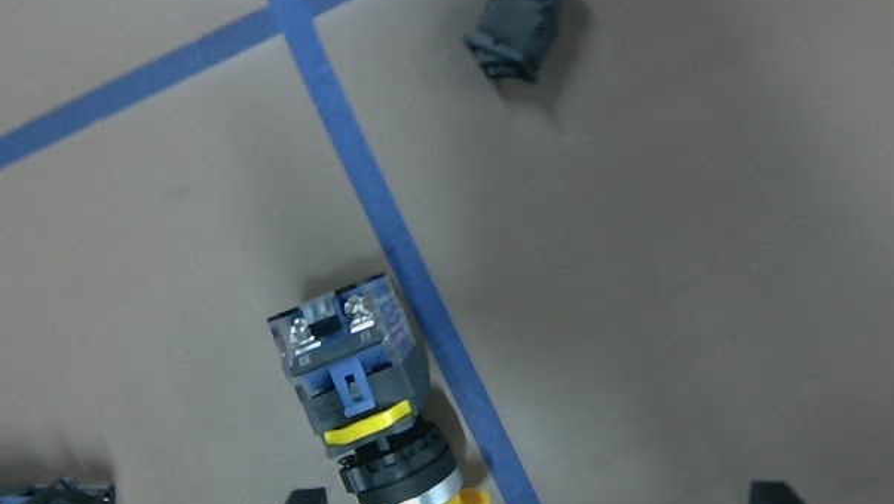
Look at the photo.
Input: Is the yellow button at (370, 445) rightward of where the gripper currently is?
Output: nope
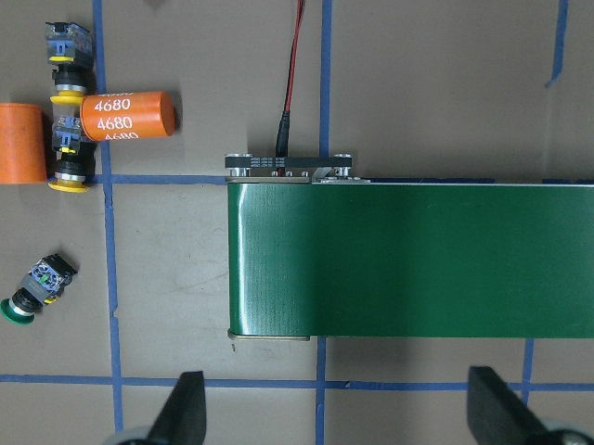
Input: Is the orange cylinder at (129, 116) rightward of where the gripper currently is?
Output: nope
